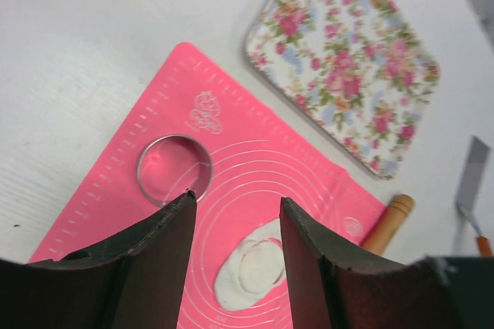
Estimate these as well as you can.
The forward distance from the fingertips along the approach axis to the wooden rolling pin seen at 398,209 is 155 mm.
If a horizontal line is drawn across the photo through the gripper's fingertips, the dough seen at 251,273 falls below it.
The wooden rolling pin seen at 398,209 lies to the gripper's right.
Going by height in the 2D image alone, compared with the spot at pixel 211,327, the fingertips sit higher.
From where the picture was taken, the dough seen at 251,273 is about 356 mm away.
